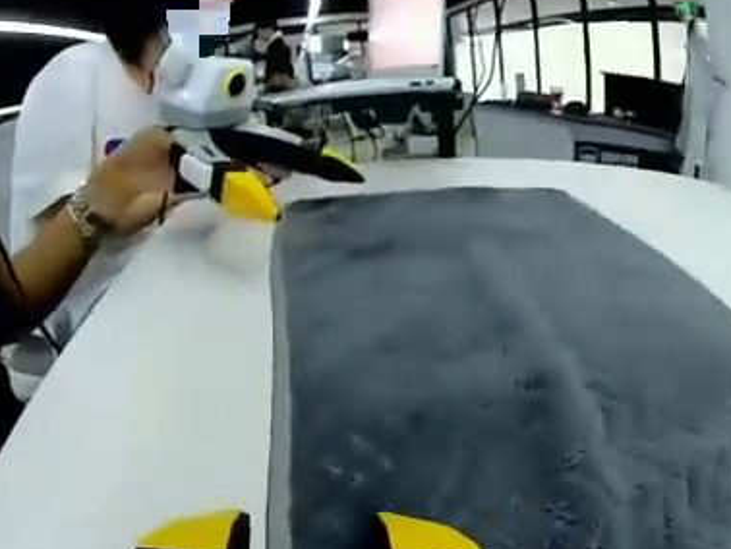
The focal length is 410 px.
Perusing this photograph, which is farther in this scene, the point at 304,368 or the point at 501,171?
the point at 501,171

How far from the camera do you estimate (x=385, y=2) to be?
683mm

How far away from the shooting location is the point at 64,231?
1.084ft

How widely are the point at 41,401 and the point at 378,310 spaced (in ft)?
0.663

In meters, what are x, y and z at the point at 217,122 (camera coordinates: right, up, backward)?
(-0.124, 0.138, -0.327)

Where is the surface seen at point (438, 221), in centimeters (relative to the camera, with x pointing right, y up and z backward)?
(6.6, 4.8, -36.5)

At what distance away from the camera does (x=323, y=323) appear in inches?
8.83

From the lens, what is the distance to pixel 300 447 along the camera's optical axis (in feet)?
0.478

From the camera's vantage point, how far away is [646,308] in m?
0.227

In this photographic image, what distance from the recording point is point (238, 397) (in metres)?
0.174

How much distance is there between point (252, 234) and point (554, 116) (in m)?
2.204

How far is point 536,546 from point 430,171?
1.747 feet

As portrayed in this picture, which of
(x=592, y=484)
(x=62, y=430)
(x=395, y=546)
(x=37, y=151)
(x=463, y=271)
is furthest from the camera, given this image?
(x=37, y=151)

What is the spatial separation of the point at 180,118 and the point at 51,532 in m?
0.324

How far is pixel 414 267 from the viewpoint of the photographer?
28.3cm

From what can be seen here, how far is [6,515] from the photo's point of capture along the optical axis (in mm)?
98

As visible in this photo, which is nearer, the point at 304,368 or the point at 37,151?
the point at 304,368

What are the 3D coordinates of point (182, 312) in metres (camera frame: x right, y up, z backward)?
(-0.117, -0.023, -0.245)

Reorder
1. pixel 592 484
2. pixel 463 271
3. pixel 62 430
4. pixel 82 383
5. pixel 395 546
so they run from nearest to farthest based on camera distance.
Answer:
pixel 395 546 < pixel 592 484 < pixel 62 430 < pixel 82 383 < pixel 463 271

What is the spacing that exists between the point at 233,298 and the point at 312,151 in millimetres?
178

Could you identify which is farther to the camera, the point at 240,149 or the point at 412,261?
the point at 240,149

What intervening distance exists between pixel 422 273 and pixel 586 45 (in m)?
4.711

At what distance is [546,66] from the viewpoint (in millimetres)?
4246
